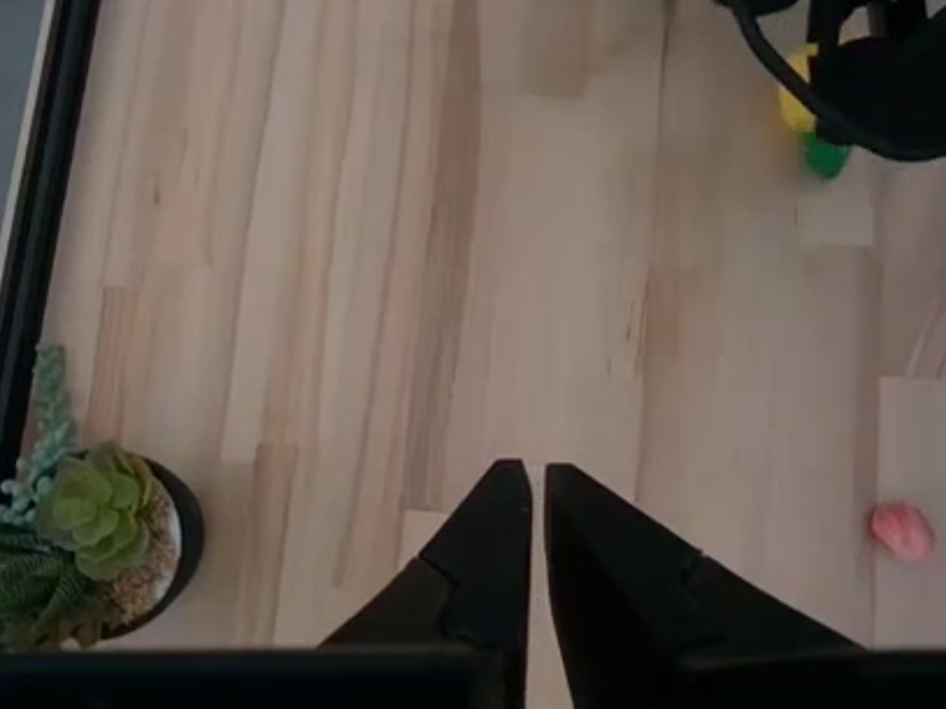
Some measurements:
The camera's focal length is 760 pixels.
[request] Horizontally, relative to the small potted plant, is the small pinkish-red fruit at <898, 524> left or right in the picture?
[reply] right
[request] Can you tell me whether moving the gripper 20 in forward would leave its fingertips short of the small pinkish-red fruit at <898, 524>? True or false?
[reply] False.
